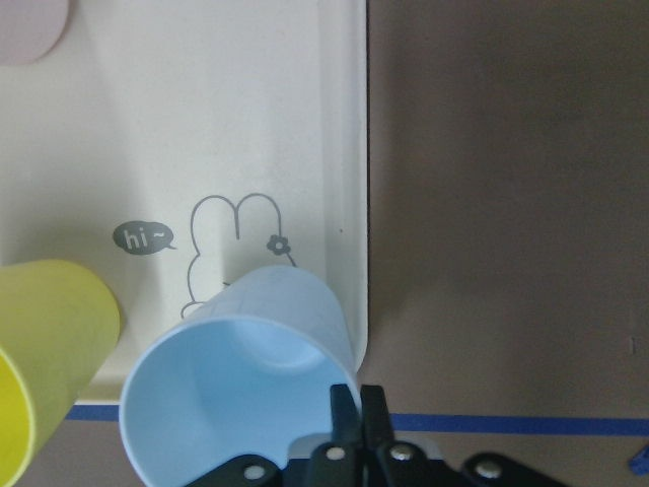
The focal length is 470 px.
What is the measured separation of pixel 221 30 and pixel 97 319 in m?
0.133

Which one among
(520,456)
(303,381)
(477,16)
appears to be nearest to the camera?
(477,16)

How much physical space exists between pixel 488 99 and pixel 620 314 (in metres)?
0.119

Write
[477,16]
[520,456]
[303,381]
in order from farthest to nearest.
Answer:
1. [520,456]
2. [303,381]
3. [477,16]

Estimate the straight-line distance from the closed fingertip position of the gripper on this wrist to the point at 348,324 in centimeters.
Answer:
6.5

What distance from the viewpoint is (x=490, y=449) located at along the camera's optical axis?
24.2 centimetres

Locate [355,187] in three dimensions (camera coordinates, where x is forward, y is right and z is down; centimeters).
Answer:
(20.8, 1.3, -2.6)

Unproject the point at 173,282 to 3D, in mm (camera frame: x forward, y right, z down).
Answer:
(224, -73, 18)

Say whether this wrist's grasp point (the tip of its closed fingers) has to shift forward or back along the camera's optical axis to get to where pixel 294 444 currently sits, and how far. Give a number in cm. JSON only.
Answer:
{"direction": "back", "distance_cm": 2.8}

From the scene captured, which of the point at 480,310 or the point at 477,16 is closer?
the point at 477,16

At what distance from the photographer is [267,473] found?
0.342 ft

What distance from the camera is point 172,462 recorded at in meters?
0.166

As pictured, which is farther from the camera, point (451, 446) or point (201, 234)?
point (451, 446)

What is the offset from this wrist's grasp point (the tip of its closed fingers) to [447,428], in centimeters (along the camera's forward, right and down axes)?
(8.0, 4.9, 3.6)

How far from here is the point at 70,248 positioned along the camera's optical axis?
22.2 cm

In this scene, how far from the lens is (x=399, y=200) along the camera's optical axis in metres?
0.213

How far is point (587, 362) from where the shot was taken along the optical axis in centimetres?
22.8

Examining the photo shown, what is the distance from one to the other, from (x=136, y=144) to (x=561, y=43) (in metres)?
0.187

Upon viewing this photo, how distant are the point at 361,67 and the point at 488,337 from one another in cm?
13.8

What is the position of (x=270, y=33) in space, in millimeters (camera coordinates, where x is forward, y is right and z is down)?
(196, -24, -88)

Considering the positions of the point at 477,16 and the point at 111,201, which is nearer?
the point at 477,16

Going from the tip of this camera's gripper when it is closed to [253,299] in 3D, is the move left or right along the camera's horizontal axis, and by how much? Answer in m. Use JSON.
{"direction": "left", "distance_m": 0.038}

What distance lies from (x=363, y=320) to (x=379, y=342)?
2.1 cm

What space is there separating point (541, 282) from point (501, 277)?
1.9cm

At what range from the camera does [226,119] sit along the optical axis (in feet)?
0.674

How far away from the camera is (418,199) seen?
21.2cm

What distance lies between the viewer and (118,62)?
0.201 meters
